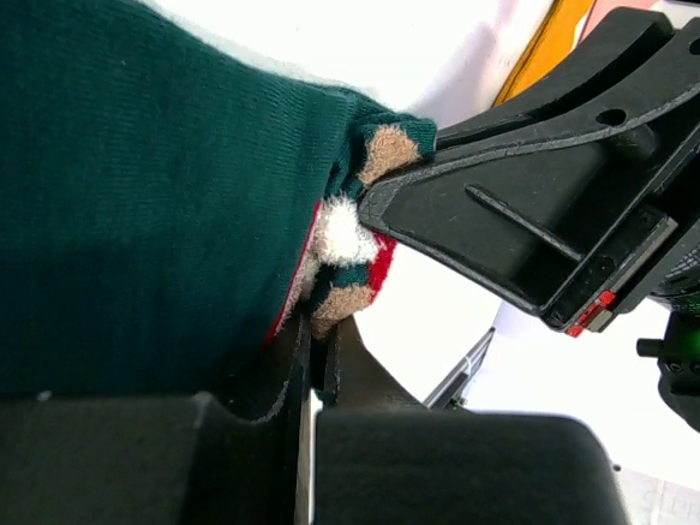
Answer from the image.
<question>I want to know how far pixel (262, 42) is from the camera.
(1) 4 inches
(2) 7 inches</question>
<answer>(1) 4 inches</answer>
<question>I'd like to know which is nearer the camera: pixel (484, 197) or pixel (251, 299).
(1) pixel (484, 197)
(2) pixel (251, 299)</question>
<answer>(2) pixel (251, 299)</answer>
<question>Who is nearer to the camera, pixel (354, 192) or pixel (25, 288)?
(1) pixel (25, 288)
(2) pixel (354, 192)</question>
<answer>(1) pixel (25, 288)</answer>
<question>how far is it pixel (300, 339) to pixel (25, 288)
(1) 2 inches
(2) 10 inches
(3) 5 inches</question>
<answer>(1) 2 inches</answer>
